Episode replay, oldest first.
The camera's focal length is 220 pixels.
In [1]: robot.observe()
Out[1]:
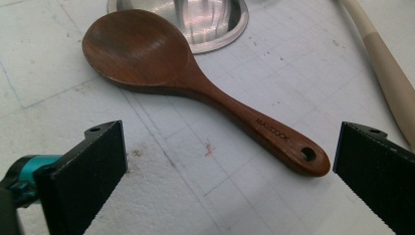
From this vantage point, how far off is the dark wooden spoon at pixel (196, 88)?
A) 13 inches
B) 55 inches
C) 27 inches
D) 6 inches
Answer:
D)
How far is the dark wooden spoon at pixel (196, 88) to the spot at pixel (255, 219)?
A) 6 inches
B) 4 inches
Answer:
B)
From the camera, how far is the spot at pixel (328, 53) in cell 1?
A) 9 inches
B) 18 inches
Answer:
A)
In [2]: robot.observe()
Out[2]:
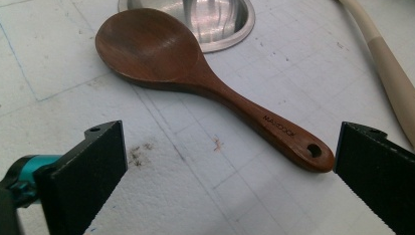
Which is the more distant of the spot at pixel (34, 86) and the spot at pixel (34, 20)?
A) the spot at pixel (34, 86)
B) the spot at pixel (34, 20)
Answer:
B)
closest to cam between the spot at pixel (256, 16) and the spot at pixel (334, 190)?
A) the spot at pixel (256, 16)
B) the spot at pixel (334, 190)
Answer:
B)
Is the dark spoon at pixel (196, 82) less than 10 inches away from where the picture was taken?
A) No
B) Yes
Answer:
B)
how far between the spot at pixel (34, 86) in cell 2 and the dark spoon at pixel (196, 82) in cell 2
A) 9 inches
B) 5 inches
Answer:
B)
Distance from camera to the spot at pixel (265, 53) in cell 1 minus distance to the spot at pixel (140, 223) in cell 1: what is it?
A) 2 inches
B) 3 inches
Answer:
B)
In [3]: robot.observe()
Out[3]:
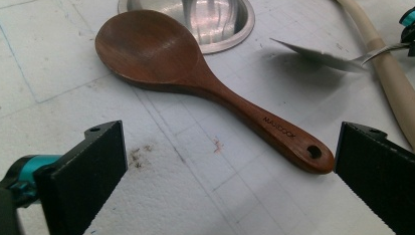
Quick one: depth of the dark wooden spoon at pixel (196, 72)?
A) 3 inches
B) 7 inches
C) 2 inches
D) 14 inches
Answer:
B)
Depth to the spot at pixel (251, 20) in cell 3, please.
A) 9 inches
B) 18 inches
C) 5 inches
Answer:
A)
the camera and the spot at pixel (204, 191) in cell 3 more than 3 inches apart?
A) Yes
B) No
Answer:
A)
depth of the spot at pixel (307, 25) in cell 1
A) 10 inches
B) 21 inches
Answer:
A)
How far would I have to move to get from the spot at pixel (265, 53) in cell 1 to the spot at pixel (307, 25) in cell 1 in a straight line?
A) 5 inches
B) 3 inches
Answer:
B)
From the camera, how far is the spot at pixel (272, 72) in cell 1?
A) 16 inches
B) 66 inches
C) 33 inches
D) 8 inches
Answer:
D)
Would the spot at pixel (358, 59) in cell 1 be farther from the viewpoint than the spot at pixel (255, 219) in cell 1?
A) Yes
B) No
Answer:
A)
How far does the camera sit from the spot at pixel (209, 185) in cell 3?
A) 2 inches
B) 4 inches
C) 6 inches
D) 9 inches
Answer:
C)
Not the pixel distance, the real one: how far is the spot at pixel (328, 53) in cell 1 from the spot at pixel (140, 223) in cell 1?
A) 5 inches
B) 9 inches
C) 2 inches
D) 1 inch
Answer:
B)
